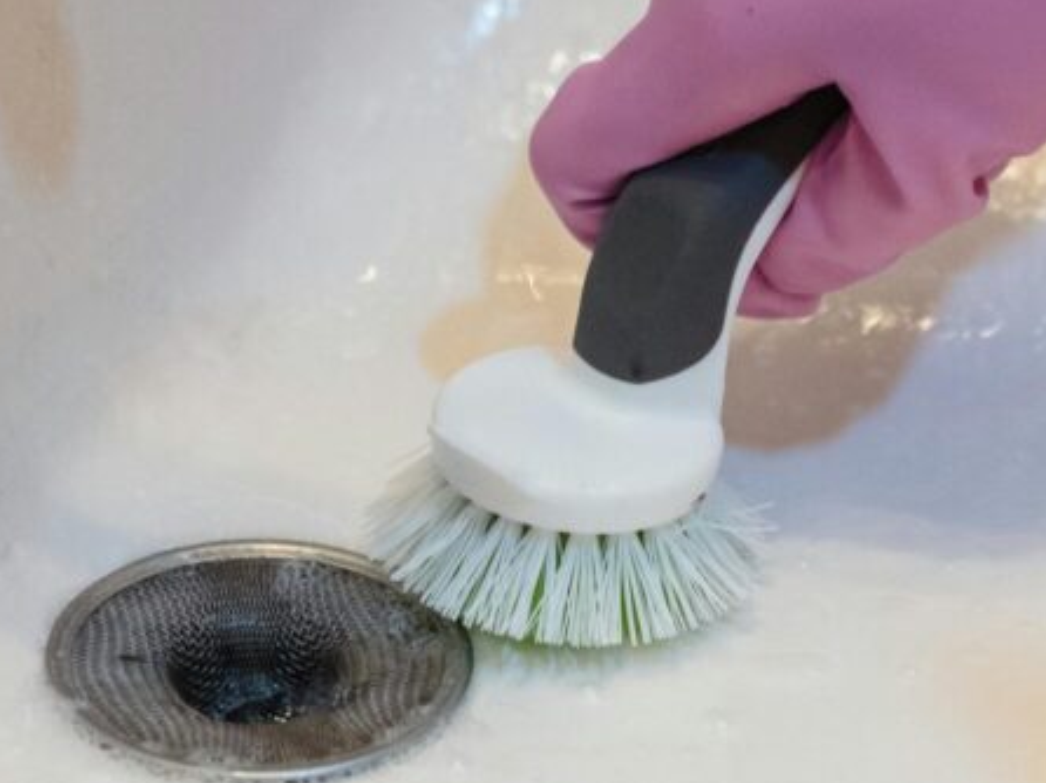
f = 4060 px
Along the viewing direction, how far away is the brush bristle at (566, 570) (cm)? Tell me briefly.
Somewhere near 69.4 centimeters.

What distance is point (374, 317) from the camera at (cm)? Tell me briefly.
Roughly 78.2 centimeters from the viewpoint.

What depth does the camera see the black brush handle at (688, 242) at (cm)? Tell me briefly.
Roughly 67.3 centimeters from the viewpoint.

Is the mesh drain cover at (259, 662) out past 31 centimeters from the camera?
Yep.

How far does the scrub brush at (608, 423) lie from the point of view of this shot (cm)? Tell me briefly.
Somewhere near 68.6 centimeters.

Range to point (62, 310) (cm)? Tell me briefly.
Close to 73.5 centimeters.

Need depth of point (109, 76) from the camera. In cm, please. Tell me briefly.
Around 74.4 centimeters.

